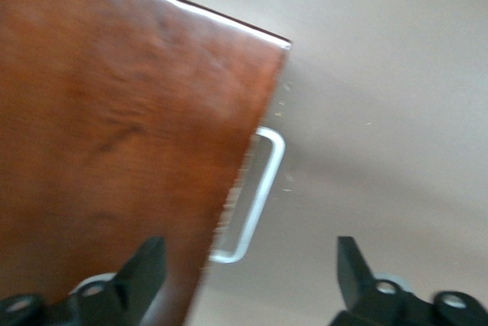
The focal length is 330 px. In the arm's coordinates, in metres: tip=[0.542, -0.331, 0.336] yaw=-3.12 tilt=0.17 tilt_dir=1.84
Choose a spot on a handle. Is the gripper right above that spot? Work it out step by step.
Handle: pixel (262, 193)
Spot straight below the gripper: (254, 111)
Gap right in the image ≈ 0.007 m
Gap up in the image ≈ -0.134 m
Image right, in the arm's axes = (cos(yaw), sin(yaw)) = (cos(-3.12), sin(-3.12)) = (-1.000, -0.022)
Image up, in the arm's axes = (-sin(yaw), cos(yaw)) = (0.022, -1.000)
Move = gap right * image right + gap up * image up = 0.007 * (-1.000, -0.022) + (-0.134) * (0.022, -1.000) = (-0.010, 0.134) m
Target = tip + move = (0.542, -0.331) + (-0.010, 0.134) = (0.532, -0.197) m
Length of the move = sqrt((-0.010)^2 + 0.134^2) = 0.134 m
Lined up (within 0.02 m)? 0.134 >= 0.02, so no
